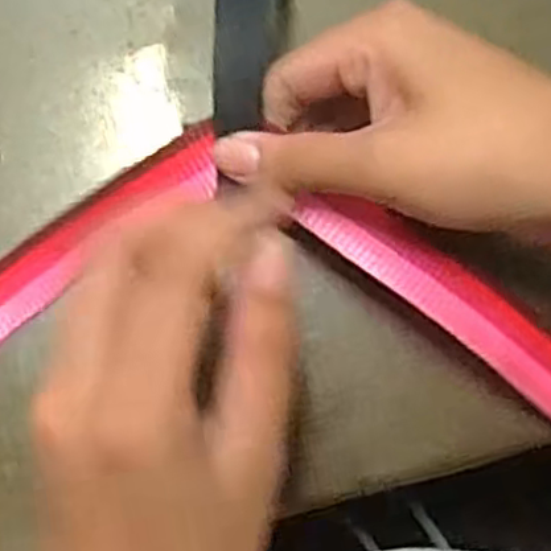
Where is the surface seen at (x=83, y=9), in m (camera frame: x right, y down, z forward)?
(-0.077, -0.106, 0.335)

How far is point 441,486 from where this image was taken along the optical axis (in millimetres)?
480

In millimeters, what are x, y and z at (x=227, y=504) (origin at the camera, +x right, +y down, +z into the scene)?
(-12, 58, 220)

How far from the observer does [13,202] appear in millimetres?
323

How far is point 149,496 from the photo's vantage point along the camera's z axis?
0.206m

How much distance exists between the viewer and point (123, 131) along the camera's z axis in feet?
1.068

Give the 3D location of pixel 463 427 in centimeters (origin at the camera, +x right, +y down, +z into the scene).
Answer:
(7.0, 5.6, 32.7)

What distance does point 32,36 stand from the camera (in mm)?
334

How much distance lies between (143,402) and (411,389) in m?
0.150

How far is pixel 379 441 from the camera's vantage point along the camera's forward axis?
32.2 cm

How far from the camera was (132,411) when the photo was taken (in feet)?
0.655

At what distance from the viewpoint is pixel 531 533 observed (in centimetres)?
46.1

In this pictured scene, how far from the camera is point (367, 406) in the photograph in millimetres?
322

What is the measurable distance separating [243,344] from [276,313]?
0.012 meters
